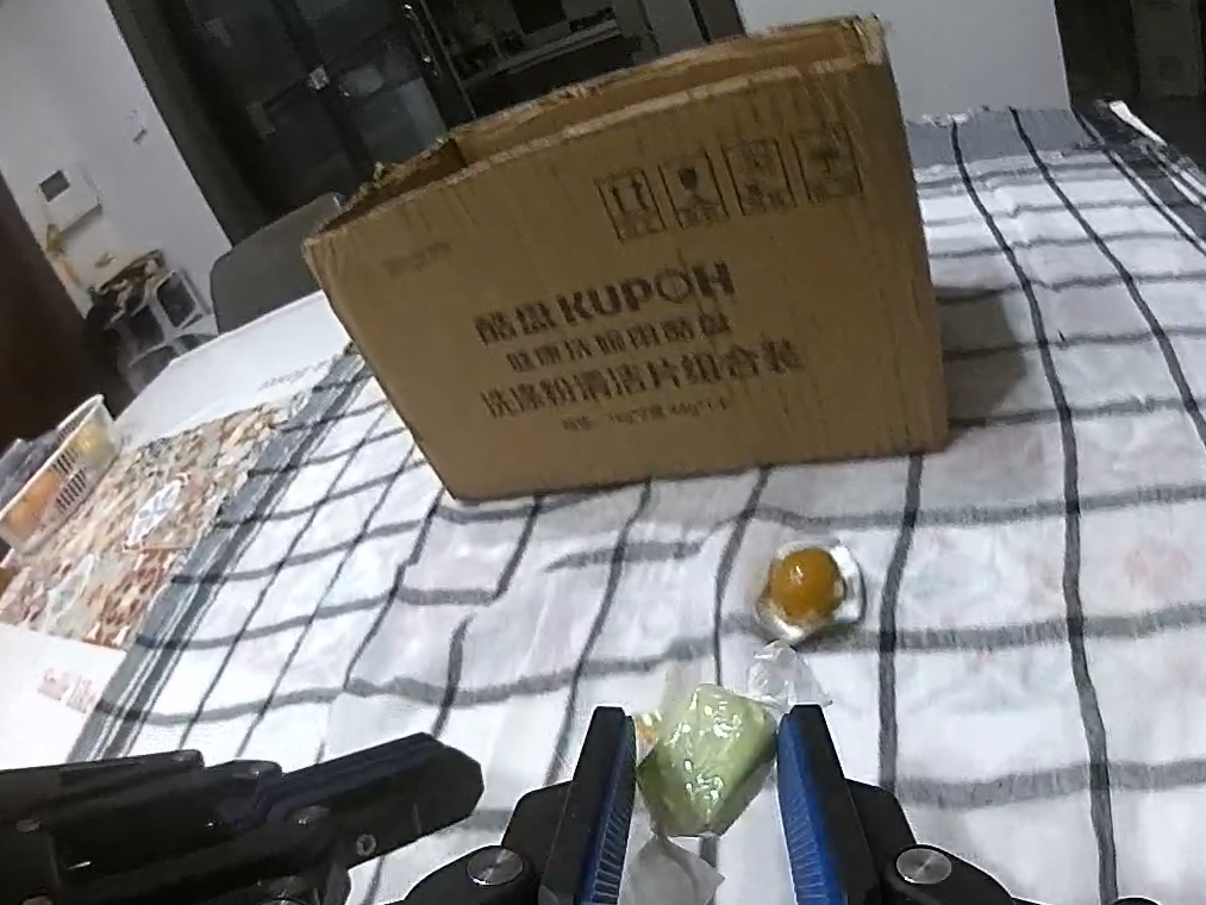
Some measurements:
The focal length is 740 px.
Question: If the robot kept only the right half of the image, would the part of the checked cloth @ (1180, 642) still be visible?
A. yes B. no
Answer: A. yes

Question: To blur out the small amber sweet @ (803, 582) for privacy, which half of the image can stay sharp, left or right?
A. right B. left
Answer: B. left

